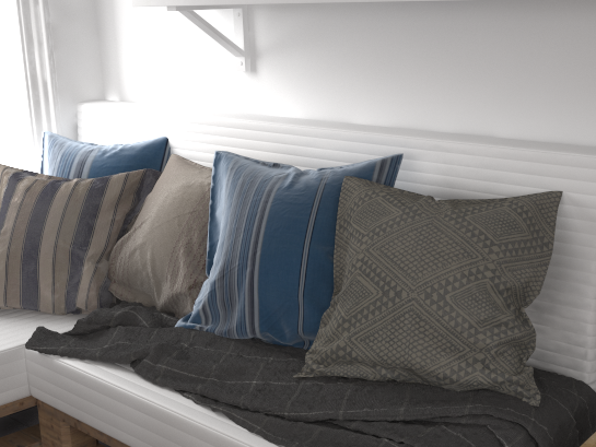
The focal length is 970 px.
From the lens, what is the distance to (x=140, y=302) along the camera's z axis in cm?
258

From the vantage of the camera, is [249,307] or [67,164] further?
[67,164]

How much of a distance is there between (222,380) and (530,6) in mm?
1066

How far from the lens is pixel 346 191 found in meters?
2.20

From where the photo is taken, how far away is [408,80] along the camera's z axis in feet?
7.98

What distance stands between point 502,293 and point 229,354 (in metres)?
0.65

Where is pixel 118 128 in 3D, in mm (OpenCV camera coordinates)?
(-580, -307, 3191)

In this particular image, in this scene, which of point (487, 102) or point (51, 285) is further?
point (51, 285)

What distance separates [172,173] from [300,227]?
2.05 ft

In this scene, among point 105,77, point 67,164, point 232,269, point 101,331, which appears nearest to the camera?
point 232,269

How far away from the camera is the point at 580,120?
6.89 ft

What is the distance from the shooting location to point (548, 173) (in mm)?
2040

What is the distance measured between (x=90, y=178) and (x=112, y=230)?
21 centimetres

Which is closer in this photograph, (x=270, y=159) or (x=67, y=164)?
(x=270, y=159)

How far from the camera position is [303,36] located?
2.67m

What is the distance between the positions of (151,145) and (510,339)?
58.5 inches

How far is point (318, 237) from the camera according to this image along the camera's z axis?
219 cm

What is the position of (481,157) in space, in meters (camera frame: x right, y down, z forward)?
(0.41, -0.15, 2.16)

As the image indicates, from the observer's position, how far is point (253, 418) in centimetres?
190

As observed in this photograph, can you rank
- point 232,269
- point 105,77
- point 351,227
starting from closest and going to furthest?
point 351,227 < point 232,269 < point 105,77

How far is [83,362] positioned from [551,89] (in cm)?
125

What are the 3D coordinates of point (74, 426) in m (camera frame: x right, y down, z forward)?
(-0.54, 0.49, 2.36)

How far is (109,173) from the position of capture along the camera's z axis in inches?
116
